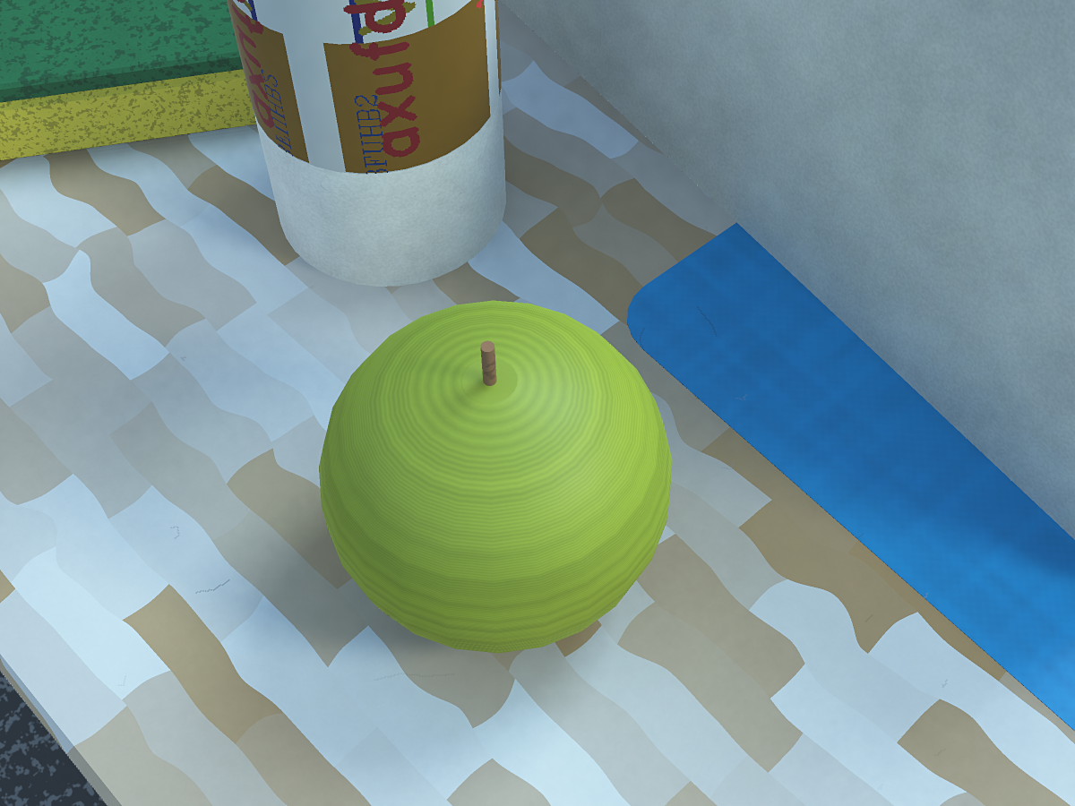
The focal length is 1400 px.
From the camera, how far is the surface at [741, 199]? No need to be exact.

Roughly 36 cm

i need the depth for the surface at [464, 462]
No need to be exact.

Roughly 25 cm

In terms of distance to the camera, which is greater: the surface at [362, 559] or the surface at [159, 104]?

The surface at [159, 104]

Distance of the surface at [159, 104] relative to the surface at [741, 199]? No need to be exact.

Roughly 16 cm

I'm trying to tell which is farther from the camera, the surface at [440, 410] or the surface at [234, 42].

The surface at [234, 42]

